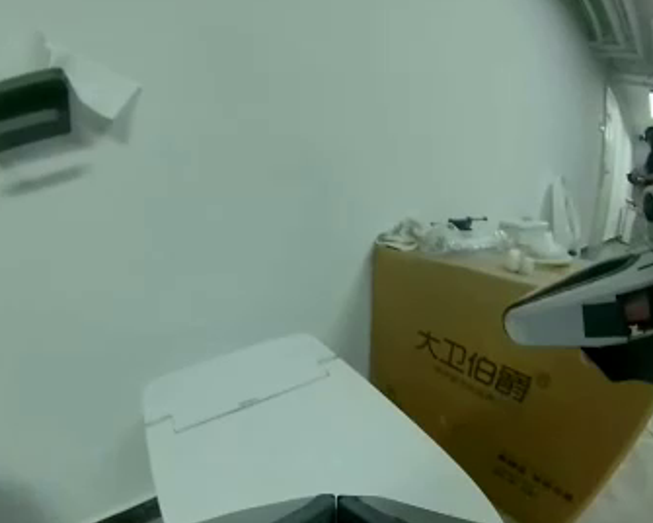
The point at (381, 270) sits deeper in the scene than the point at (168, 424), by 0.508 meters.
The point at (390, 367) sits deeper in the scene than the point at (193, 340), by 0.270 meters.
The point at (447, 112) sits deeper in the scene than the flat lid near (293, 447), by 0.665 meters.
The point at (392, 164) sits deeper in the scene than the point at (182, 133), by 0.341 meters.
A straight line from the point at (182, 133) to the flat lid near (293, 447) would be 0.643 meters long.
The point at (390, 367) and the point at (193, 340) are 0.628 meters apart.
